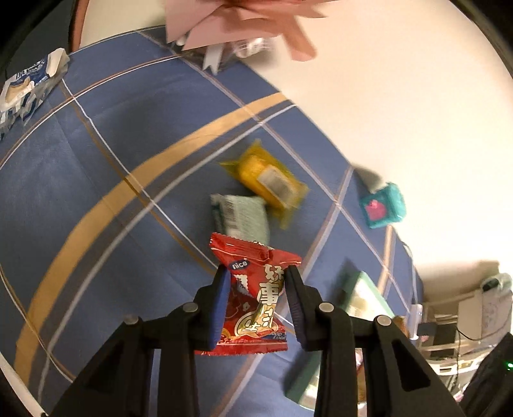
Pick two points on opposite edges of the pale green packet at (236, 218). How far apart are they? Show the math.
Physical span: about 6.1 cm
Endpoints: (214, 217), (267, 221)
Apparent span = sqrt((267 - 214)^2 + (221 - 217)^2) = 53 px
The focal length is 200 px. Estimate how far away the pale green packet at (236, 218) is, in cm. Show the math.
Distance = focal length * physical span / apparent span = 200 * 6.1 / 53 = 23.0 cm
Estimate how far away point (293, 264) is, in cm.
11.8
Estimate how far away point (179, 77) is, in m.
0.26
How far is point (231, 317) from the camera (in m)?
0.10
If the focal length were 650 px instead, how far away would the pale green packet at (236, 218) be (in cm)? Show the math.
Distance = focal length * physical span / apparent span = 650 * 6.1 / 53 = 74.8 cm
